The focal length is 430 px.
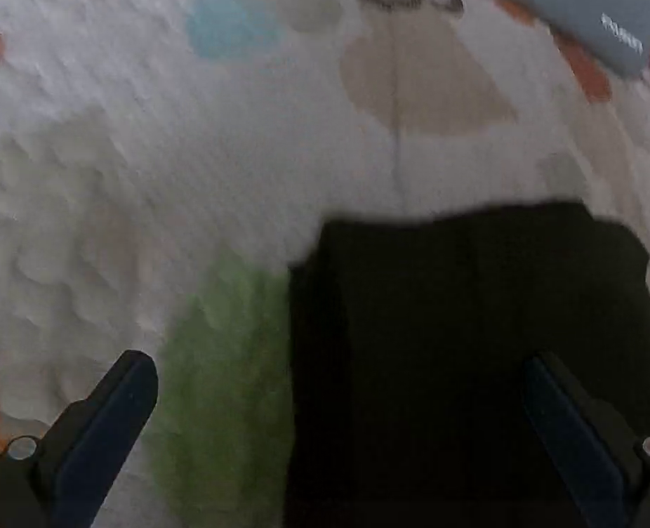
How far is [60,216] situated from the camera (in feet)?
0.430

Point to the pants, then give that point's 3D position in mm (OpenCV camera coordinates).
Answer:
(470, 387), at (48, 42, 136)

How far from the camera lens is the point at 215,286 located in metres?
0.143

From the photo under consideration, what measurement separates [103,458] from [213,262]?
0.268 ft

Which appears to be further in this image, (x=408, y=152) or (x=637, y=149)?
(x=637, y=149)

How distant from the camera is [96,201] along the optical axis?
5.44 inches

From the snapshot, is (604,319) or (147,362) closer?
(147,362)

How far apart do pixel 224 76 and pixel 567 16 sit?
1.142 feet

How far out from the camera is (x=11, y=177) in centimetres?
12.7

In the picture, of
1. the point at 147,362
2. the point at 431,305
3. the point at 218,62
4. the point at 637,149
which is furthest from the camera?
the point at 637,149

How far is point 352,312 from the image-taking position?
0.146 m

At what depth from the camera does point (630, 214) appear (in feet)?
0.893

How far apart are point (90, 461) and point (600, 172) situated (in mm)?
334

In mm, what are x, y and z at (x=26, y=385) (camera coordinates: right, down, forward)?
(-92, 40, 107)

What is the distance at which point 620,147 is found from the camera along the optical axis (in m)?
0.303

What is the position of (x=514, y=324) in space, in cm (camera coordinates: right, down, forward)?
(7.0, 2.4, 14.9)

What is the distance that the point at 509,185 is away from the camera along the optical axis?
0.211m

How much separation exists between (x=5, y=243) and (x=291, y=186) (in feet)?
0.367
